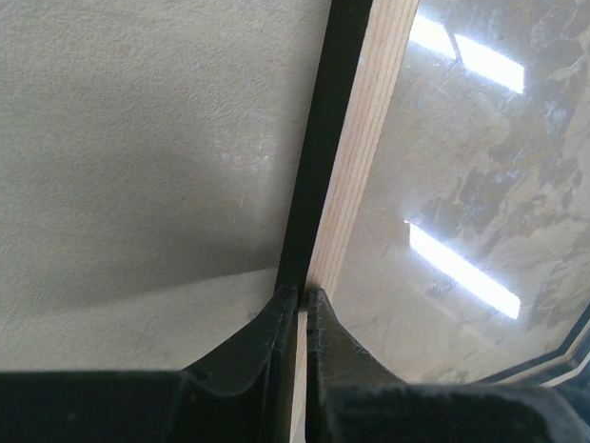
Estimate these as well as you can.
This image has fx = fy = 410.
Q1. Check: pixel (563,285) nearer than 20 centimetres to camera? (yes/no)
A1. No

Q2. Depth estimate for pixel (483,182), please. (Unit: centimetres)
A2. Around 18.8 centimetres.

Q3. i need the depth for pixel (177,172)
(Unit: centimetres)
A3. 12.4 centimetres, roughly.

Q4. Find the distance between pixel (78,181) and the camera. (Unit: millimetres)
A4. Looks like 114 millimetres.

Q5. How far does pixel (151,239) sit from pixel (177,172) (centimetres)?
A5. ~2.4 centimetres

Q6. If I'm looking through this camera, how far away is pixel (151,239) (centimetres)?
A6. 13.2 centimetres from the camera.

